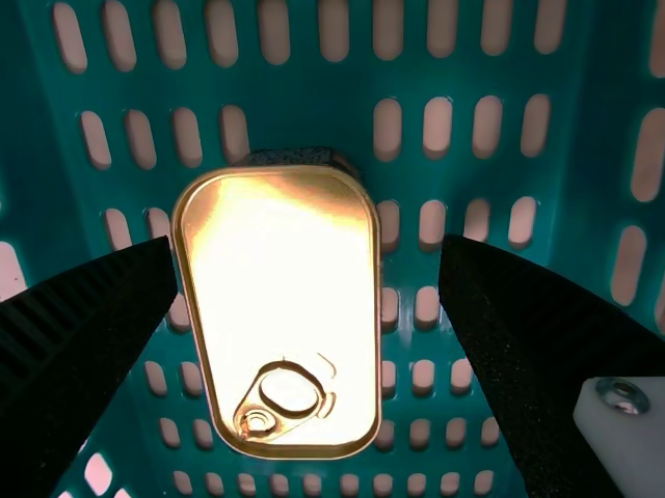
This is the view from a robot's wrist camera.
### Along the viewing direction, how far away is the spot at pixel 497,108, in cm? Answer in JSON.
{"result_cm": 14.3}

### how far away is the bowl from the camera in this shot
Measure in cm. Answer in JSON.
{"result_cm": null}

### Out of the spot at pixel 340,311 and the spot at pixel 507,170, which is closer in? Answer in JSON.
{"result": "spot at pixel 340,311"}

### Looking at this photo, what's the depth of the can, in cm? Answer in JSON.
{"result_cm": 11.8}

